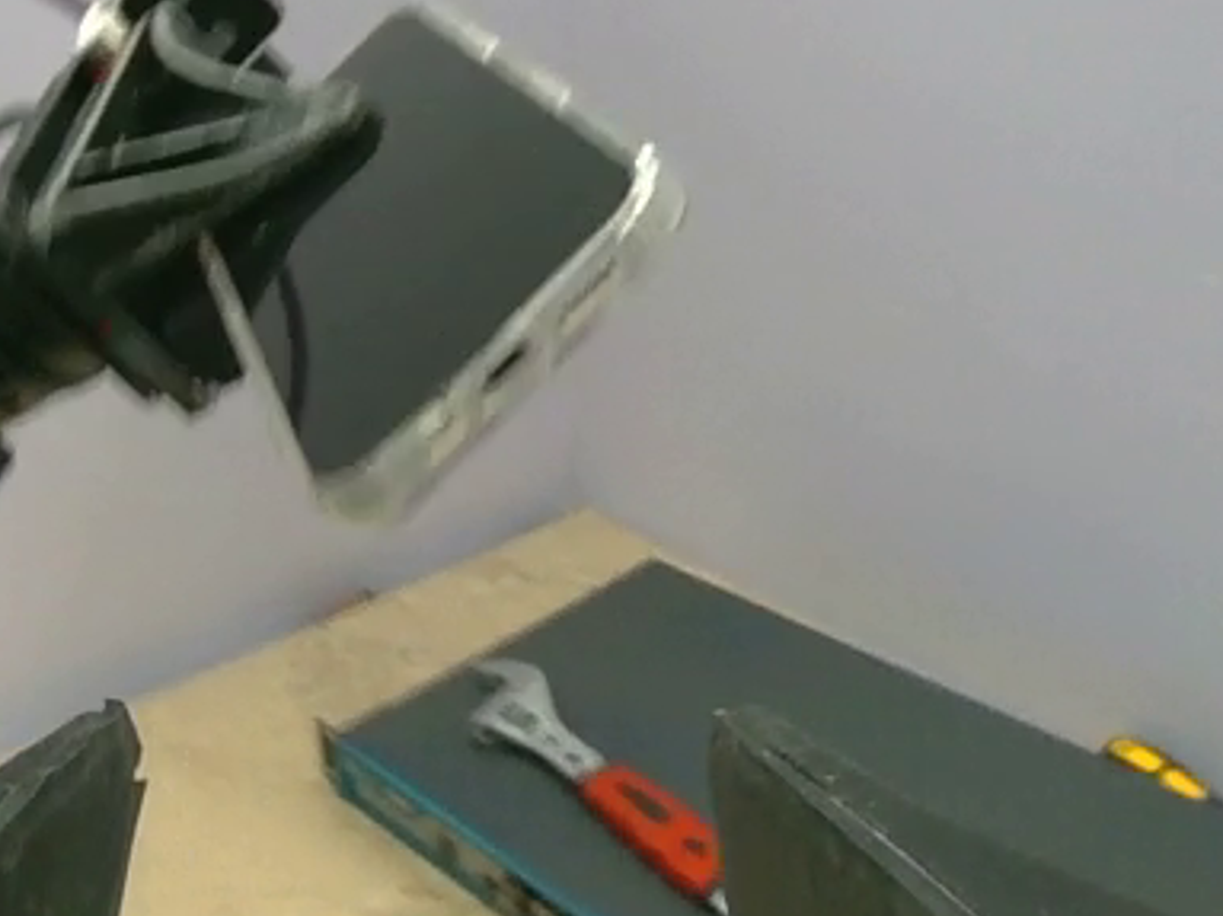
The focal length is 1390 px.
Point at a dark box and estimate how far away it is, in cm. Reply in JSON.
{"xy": [668, 652], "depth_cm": 87.7}
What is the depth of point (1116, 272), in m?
0.742
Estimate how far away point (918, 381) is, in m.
0.865
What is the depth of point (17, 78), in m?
0.796
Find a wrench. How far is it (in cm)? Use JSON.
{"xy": [515, 722], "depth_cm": 80.2}
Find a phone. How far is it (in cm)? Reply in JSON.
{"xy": [461, 263], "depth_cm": 22.1}
